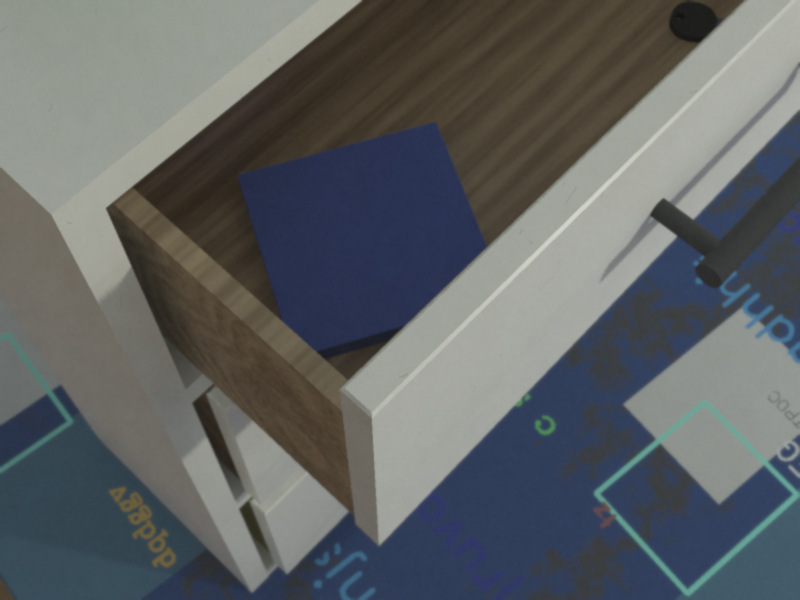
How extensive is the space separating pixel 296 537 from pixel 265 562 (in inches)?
2.28

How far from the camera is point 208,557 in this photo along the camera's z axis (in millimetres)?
742

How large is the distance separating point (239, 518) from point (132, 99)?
33.4 centimetres

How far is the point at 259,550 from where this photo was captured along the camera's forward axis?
730 millimetres

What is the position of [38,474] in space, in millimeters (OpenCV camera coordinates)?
(-243, 117, 767)

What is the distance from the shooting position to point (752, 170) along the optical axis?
876 millimetres

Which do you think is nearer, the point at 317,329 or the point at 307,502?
the point at 317,329

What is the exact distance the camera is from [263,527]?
0.640 meters

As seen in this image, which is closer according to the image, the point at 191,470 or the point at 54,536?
the point at 191,470

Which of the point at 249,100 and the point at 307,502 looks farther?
the point at 307,502

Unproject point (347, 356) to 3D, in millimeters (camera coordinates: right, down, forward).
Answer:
(-21, 22, 453)

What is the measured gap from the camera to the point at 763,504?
2.490 ft

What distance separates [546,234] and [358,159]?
0.174 metres

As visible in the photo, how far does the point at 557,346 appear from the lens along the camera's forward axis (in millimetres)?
434

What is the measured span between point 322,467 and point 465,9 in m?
0.239

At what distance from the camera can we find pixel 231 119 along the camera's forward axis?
1.503ft

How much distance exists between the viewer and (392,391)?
0.303 metres

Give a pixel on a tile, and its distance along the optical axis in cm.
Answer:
[361,236], 46.6 cm
